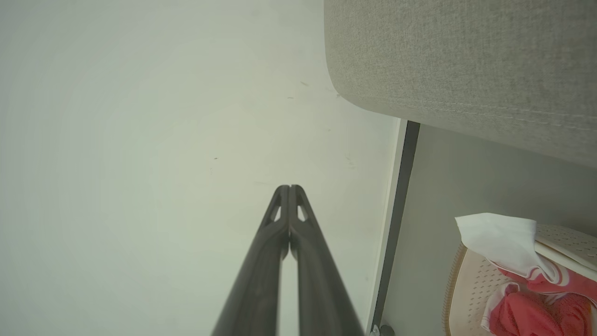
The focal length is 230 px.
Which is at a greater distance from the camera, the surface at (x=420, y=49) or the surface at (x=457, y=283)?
The surface at (x=457, y=283).

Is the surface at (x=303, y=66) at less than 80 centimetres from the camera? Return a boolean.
True

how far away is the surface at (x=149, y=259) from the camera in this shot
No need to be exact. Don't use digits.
Seventy-three centimetres.

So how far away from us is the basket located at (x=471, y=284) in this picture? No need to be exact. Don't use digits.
Forty-two centimetres.

